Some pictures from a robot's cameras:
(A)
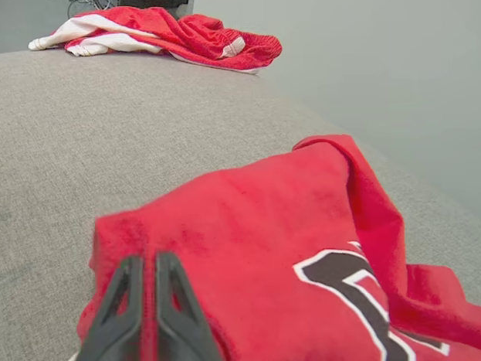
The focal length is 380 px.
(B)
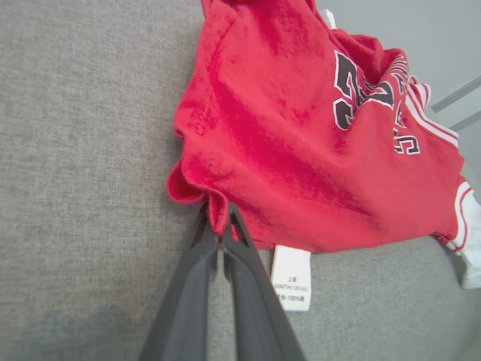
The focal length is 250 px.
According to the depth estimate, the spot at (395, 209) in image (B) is 0.177 m from the camera.
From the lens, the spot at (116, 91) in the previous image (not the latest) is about 0.372 m away.
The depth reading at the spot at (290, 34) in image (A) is 0.803 m.
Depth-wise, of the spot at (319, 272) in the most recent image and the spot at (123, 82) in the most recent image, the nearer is the spot at (123, 82) in the most recent image.
